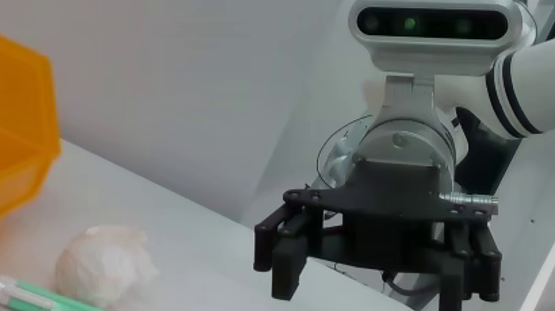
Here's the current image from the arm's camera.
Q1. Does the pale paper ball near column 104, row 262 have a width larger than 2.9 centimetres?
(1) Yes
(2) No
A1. 1

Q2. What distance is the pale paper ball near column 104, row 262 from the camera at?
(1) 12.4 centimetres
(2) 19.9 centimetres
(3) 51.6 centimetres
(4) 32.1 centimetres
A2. 3

